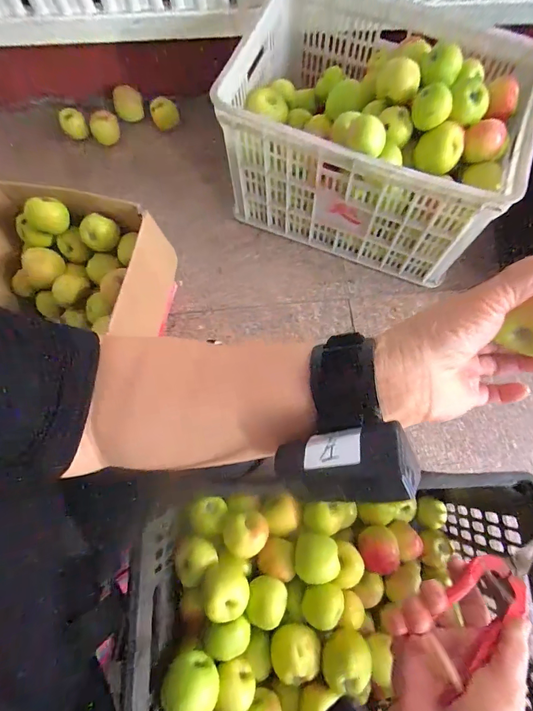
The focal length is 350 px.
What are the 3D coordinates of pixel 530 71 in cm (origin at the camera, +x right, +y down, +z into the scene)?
(50.6, -53.9, 68.3)

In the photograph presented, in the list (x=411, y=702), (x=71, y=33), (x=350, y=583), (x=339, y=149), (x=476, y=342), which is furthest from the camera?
(x=71, y=33)

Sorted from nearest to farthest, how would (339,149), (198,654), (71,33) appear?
(198,654), (339,149), (71,33)

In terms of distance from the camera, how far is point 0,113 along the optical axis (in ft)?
3.421

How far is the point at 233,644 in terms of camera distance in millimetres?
438

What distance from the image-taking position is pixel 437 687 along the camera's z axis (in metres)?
0.219

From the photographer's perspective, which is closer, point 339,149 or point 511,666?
point 511,666

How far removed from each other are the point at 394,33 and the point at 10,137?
1044 mm

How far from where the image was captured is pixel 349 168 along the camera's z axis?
0.618 metres

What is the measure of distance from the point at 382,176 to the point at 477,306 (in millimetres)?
507

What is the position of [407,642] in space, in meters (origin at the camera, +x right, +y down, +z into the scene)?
(0.108, 0.218, 0.250)

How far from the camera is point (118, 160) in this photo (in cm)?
102.2

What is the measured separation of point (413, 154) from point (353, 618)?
2.469 feet

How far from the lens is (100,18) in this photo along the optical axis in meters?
0.809

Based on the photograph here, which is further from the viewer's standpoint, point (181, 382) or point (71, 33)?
point (71, 33)

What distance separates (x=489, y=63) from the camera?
700mm

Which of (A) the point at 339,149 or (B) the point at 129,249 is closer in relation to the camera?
(A) the point at 339,149

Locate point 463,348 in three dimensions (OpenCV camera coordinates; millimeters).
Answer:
(109, -3, 190)

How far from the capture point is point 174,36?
81.6 cm

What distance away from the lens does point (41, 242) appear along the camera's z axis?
0.696 meters

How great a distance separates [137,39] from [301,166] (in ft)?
1.698

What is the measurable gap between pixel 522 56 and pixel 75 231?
0.896 metres

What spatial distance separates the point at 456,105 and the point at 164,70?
2.257 feet
